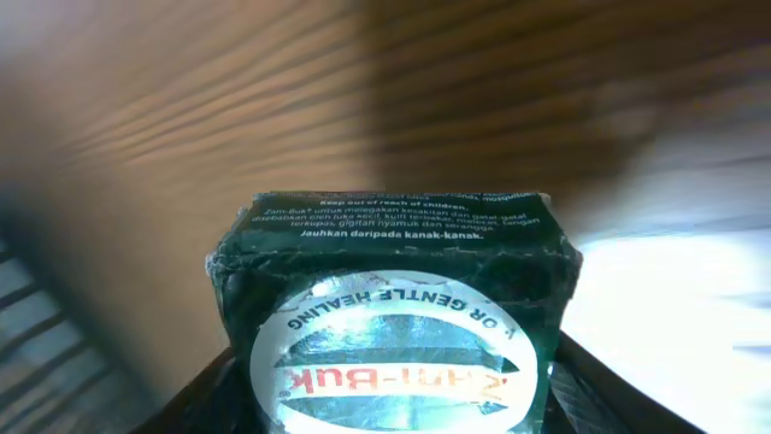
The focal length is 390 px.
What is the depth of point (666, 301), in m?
0.10
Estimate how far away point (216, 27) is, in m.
0.13
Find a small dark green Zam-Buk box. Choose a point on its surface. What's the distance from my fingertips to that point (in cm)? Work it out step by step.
Where the fingertips would meet: at (381, 358), depth ≈ 9.5 cm
Small dark green Zam-Buk box: at (392, 261), depth ≈ 6.0 cm
Ahead = object depth - fingertip depth = 6.0 - 9.5 = -3.5 cm
Right of the fingertips ≈ 0.2 cm
Down from the fingertips ≈ -2.8 cm
Straight-line distance = √(ahead² + right² + down²) = √((-3.5)² + 0.2² + (-2.8)²) = 4.5 cm
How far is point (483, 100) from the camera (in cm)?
9.6
